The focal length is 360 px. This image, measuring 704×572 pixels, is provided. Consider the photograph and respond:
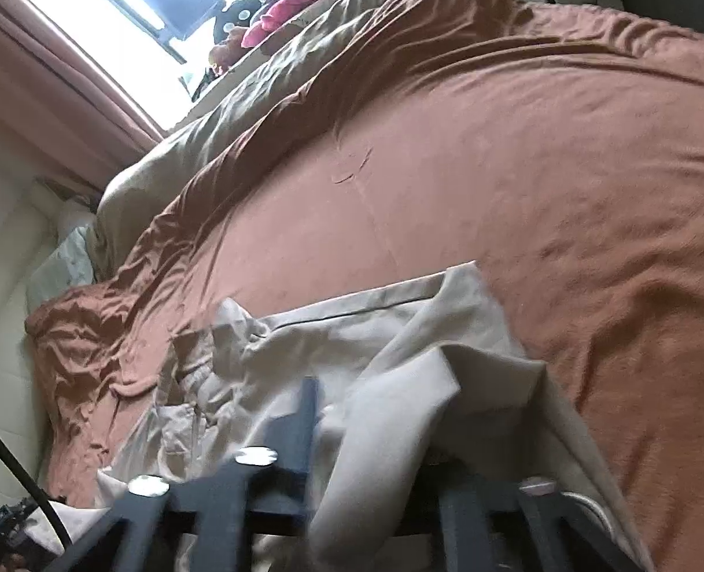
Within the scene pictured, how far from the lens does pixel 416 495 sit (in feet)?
0.228

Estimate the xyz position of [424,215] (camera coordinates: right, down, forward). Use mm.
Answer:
(56, -55, 275)

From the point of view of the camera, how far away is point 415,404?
77mm

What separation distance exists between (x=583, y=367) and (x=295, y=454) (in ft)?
0.455

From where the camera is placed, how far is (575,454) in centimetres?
9.2

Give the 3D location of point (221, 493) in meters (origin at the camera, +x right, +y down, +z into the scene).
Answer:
(-0.027, 0.042, 0.062)

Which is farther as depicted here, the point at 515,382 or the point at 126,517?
the point at 515,382

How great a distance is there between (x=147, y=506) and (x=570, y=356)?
0.174 m

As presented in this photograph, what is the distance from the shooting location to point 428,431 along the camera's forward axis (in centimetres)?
7.1

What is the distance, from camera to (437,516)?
0.062 metres

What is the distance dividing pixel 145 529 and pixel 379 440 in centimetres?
5.3

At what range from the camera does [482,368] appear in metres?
0.094

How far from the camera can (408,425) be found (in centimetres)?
7.3

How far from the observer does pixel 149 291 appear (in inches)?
27.03

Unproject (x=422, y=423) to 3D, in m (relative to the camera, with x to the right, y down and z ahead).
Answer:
(0.015, 0.029, 0.072)

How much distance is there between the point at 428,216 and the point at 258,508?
244 mm

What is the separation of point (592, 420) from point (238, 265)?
1.353 feet

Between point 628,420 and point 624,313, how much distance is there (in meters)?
0.052

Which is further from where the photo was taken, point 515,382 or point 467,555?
point 515,382

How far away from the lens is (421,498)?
0.068m
